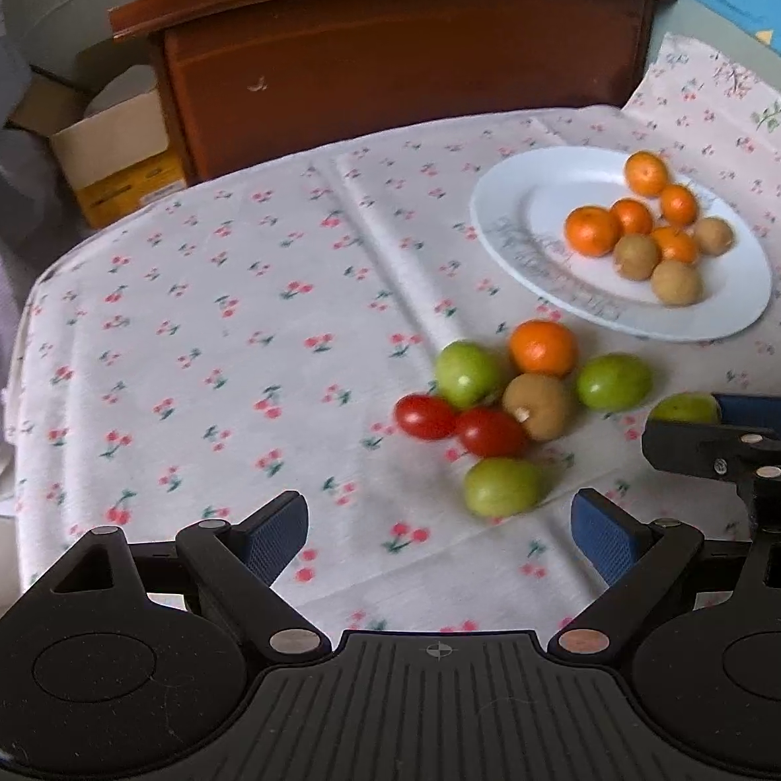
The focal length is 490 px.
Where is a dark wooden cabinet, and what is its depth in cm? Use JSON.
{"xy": [401, 55], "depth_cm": 33.3}
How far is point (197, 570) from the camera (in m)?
0.077
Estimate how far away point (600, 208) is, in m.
0.273
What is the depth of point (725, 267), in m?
0.284
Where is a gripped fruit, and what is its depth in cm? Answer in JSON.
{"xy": [683, 408], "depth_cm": 17.5}
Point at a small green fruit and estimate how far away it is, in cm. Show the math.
Pixel: (501, 485)
Edge pixels: (463, 490), (548, 485)
Apparent span = √((548 - 463)² + (490 - 485)²) = 85 px
Physical span ≈ 3.4 cm
Depth = focal length × physical span / apparent span = 490 × 3.4 / 85 = 19.6 cm
